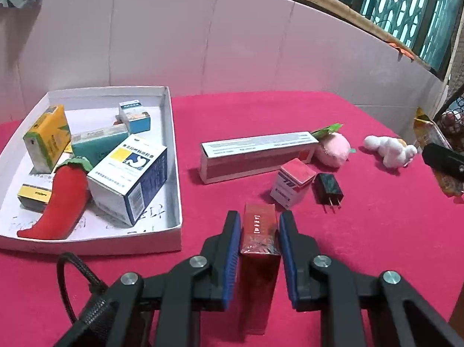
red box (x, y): (259, 242)
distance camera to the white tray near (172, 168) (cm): 25
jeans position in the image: not in the image
